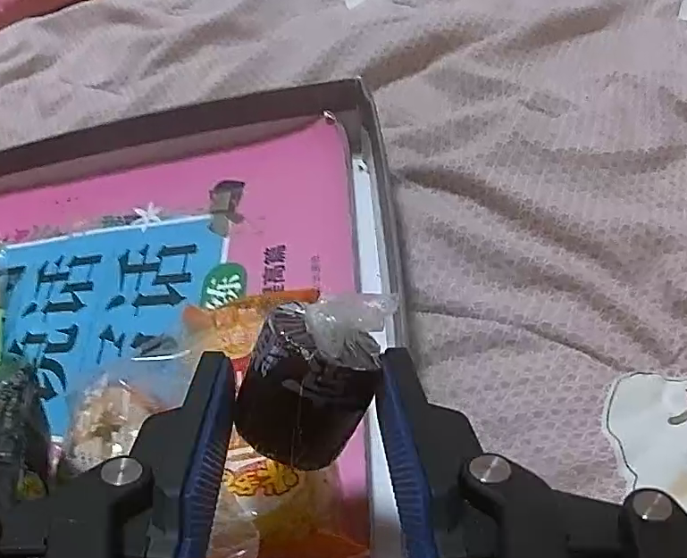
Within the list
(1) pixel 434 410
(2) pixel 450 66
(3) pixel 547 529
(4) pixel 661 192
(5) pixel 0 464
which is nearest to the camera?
(3) pixel 547 529

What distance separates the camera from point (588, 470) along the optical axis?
15.3 cm

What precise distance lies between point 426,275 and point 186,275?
10.2 cm

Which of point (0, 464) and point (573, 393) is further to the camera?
point (573, 393)

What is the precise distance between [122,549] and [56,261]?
22.2 cm

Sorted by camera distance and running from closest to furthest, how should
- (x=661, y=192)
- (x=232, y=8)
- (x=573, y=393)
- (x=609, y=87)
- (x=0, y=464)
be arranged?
(x=0, y=464) < (x=573, y=393) < (x=661, y=192) < (x=609, y=87) < (x=232, y=8)

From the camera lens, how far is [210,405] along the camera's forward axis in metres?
0.101

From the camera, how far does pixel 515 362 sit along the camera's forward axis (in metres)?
0.182

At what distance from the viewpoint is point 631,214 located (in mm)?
202

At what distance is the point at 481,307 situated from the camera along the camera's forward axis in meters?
0.197

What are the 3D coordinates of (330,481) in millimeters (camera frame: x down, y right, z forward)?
(61, -3, 156)

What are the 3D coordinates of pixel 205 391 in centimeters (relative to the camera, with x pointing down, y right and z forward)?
(2.2, -2.7, 10.3)

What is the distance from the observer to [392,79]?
0.948ft

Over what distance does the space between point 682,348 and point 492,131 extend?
0.122 meters

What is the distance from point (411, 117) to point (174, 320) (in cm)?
15.2

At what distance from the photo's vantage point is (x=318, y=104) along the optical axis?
265 mm

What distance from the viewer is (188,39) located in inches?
13.48

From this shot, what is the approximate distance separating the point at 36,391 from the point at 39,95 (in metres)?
0.308

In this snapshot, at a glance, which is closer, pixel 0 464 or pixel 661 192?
pixel 0 464

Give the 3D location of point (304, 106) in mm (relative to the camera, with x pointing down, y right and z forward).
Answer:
(-86, -19, 266)

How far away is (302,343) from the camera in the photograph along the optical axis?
10.5cm

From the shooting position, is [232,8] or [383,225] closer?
[383,225]

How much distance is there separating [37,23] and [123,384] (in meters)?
0.446
